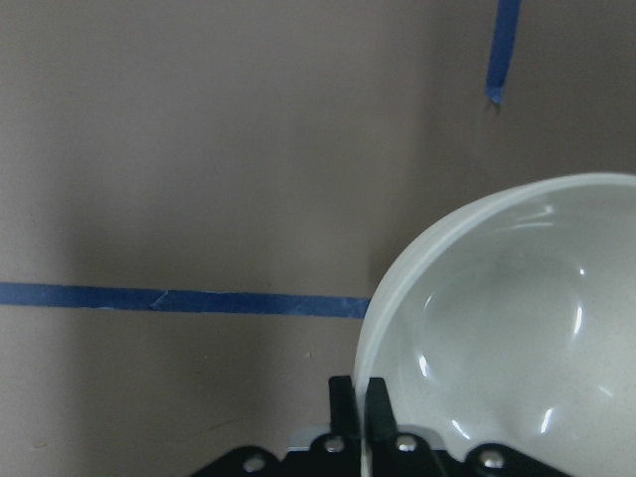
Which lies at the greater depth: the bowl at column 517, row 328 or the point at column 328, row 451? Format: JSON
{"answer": "bowl at column 517, row 328"}
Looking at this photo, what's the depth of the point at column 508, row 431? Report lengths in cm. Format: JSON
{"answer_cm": 21.2}
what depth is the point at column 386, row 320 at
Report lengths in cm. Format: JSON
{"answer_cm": 15.4}
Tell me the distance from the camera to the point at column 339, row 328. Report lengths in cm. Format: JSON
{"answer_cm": 21.6}
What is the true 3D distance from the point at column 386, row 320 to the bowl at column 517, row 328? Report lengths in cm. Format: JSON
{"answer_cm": 8.7}
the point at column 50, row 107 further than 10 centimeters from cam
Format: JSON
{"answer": true}
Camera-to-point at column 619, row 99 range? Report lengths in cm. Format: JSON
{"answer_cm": 20.8}
